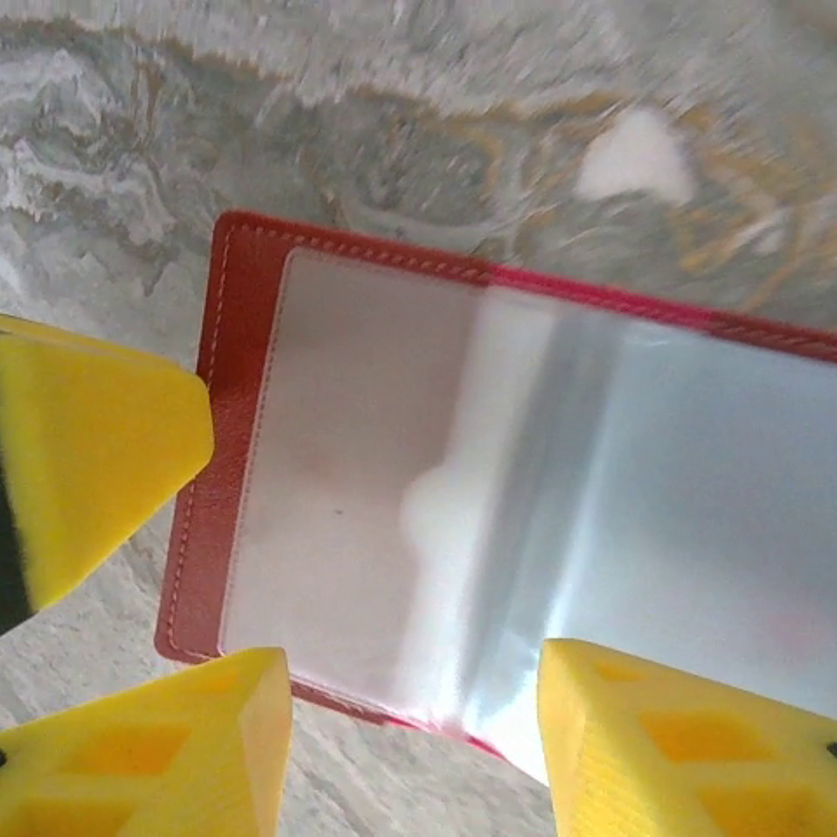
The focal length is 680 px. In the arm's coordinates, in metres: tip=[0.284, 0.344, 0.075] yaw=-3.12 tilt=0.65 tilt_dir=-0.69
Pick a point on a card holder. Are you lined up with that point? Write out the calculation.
Card holder: at (480, 461)
Spot straight below the gripper: (536, 586)
Error right in the picture ≈ -0.010 m
Error up in the picture ≈ 0.025 m
Picture right, in the arm's axes = (cos(yaw), sin(yaw)) = (cos(-3.12), sin(-3.12)) = (-1.000, -0.022)
Picture up, in the arm's axes = (-sin(yaw), cos(yaw)) = (0.022, -1.000)
Move = error right · picture right + error up · picture up = -0.010 · (-1.000, -0.022) + 0.025 · (0.022, -1.000) = (0.011, -0.025) m
Target = tip + move = (0.284, 0.344) + (0.011, -0.025) = (0.295, 0.319) m
Distance to move = √(0.011² + (-0.025)²) = 0.027 m
Lined up (within 0.02 m)? 0.027 ≥ 0.02, so no
